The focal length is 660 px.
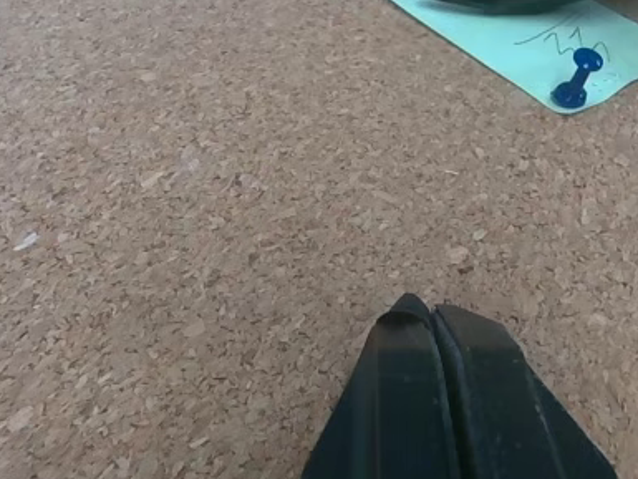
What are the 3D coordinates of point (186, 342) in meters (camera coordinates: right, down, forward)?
(-0.021, 0.017, 0.107)

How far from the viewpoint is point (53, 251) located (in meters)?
0.121

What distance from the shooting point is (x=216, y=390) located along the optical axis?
10.1cm

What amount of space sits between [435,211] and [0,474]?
0.275ft

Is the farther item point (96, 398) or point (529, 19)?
point (529, 19)

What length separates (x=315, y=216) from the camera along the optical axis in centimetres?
12.6

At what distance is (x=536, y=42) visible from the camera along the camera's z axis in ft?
0.551

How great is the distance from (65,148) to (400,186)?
6.9 cm

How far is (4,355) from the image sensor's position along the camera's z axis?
106 millimetres

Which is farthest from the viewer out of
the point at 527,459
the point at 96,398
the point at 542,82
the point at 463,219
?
the point at 542,82

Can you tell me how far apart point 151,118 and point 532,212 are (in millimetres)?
83

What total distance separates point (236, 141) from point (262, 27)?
0.046 meters

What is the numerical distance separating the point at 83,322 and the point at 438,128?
0.271 ft

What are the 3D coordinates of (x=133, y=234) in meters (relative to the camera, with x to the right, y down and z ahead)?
(-0.034, -0.001, 0.123)

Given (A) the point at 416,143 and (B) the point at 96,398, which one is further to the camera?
(A) the point at 416,143

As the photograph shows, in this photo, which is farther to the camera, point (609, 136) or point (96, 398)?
point (609, 136)

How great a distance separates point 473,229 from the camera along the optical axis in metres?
0.124

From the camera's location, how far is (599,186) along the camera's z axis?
132 millimetres

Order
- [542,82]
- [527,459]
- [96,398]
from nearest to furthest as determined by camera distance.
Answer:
[527,459] → [96,398] → [542,82]

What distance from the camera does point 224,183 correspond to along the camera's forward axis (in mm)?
133

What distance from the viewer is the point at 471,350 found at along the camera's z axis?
0.267 ft

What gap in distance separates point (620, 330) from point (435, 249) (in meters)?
0.035

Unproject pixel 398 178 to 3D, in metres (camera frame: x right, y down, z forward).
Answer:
(0.016, -0.012, 0.133)
